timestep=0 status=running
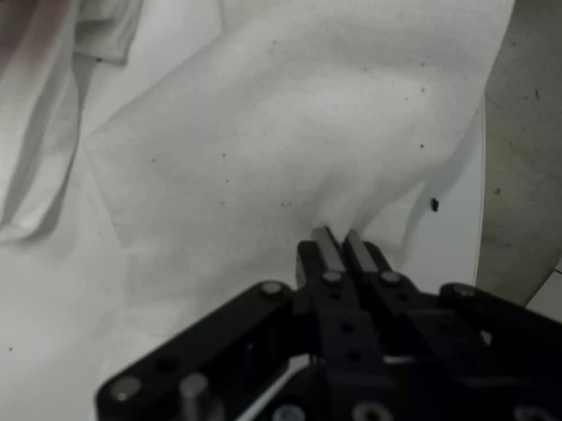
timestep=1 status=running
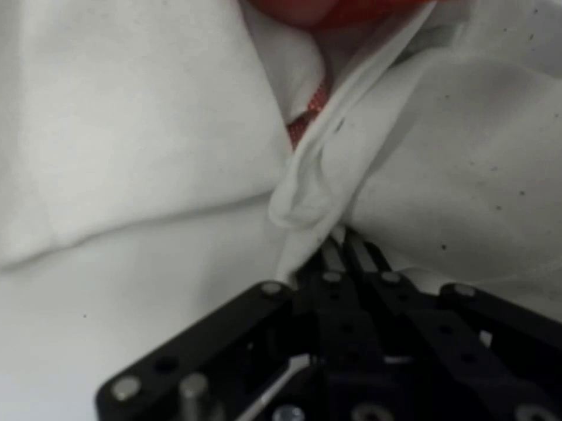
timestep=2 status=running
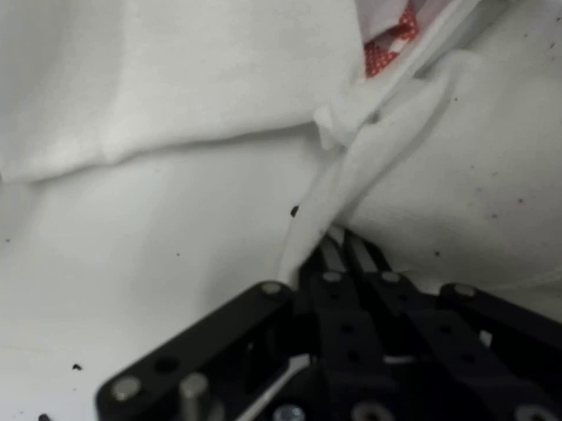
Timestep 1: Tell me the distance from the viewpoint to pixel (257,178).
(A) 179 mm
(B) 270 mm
A
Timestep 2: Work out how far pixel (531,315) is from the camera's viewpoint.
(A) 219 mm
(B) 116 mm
B
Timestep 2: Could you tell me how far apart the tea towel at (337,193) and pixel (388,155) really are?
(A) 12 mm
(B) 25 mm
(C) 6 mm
B
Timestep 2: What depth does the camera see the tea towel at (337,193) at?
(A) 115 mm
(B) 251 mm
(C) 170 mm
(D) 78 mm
C
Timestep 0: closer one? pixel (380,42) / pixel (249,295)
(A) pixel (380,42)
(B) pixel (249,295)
B
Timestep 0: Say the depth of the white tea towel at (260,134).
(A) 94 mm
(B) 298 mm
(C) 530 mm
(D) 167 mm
D
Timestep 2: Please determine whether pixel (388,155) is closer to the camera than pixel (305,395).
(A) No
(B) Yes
A
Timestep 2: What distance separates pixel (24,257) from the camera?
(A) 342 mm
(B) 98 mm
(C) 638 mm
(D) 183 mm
D
